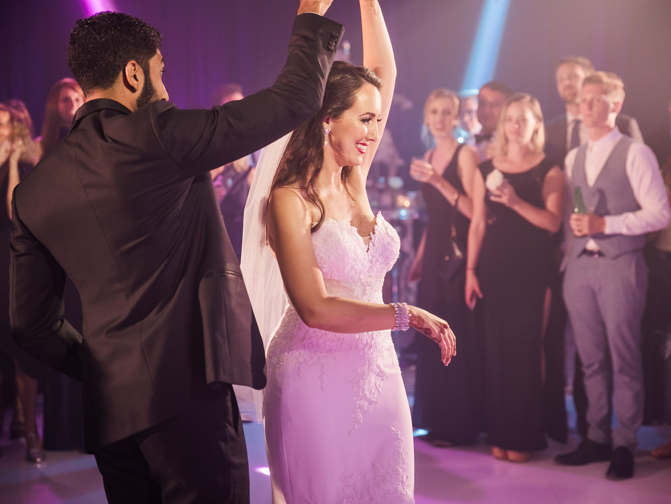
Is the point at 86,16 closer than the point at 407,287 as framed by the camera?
Yes

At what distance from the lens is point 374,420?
1617mm

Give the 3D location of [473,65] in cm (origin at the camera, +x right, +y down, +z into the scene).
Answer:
(94, -127, 401)

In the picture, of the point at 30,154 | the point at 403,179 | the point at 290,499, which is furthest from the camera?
the point at 403,179

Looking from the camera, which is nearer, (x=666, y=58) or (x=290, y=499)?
(x=290, y=499)

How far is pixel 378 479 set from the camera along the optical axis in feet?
5.19

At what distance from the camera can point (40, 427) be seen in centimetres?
422

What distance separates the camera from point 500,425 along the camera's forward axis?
11.5 ft

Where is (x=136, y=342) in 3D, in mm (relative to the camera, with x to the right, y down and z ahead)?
(-393, 178, 1168)

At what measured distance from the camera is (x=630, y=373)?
10.8ft

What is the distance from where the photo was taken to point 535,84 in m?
3.87

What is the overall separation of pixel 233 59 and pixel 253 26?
0.28 meters

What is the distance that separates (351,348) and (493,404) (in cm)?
217

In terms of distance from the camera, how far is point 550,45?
3.78 metres

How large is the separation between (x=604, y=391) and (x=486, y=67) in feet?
7.23

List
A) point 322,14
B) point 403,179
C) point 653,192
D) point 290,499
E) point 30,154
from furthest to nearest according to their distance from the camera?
point 403,179
point 30,154
point 653,192
point 290,499
point 322,14

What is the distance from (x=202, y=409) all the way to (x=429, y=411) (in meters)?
2.80

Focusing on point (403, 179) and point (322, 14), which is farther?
point (403, 179)

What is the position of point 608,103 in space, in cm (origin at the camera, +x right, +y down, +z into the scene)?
(157, -85, 337)

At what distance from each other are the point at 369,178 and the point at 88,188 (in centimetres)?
398

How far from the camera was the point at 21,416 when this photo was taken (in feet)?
13.5

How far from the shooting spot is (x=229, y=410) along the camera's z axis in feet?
4.05

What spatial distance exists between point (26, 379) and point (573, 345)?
4029 millimetres
